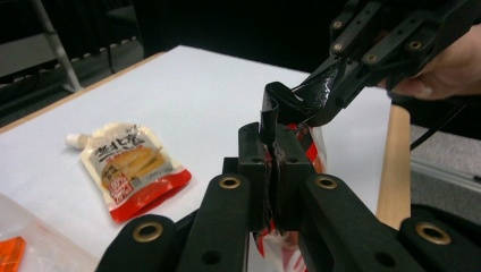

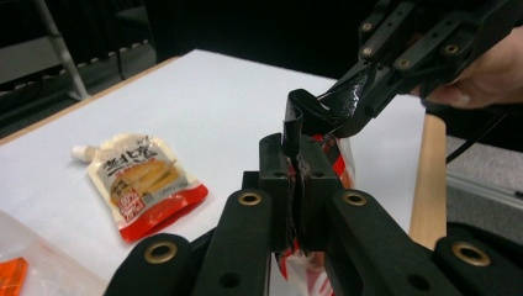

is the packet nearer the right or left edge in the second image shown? Left
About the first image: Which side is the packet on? Left
